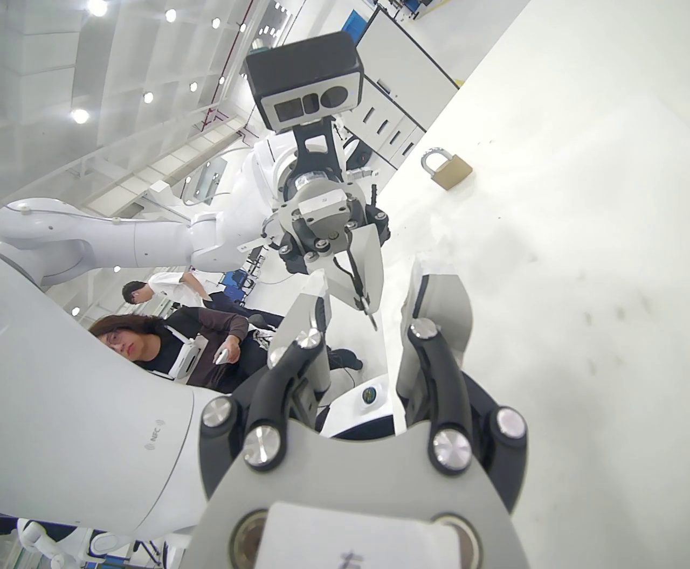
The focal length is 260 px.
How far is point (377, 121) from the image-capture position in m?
1.974

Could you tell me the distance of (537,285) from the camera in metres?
0.194

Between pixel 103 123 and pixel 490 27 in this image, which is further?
pixel 103 123

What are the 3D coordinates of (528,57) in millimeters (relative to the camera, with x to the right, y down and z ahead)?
(239, -289, 330)

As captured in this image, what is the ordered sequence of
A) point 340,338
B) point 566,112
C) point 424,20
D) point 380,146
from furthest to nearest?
point 424,20
point 380,146
point 340,338
point 566,112

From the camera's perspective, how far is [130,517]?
287 mm

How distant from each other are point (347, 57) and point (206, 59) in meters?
6.941

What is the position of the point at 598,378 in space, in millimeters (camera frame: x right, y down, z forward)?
(140, 62, 139)

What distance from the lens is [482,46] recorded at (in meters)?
2.150

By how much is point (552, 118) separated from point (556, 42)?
0.142m

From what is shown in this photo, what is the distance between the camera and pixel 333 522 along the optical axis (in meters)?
0.045

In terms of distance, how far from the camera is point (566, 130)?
23.3 centimetres

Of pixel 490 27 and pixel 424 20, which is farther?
pixel 424 20

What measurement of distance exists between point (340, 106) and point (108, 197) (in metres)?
5.675

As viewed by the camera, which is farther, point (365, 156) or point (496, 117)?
point (365, 156)

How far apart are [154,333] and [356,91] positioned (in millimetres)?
1434

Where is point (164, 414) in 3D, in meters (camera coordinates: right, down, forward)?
(-0.271, 0.208, 0.350)

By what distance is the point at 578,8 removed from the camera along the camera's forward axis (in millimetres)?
282

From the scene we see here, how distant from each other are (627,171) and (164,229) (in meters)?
0.553

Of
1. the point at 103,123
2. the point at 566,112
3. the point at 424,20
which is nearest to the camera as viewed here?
the point at 566,112

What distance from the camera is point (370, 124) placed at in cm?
198.9

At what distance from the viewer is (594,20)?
25.1 centimetres

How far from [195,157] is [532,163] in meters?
6.650
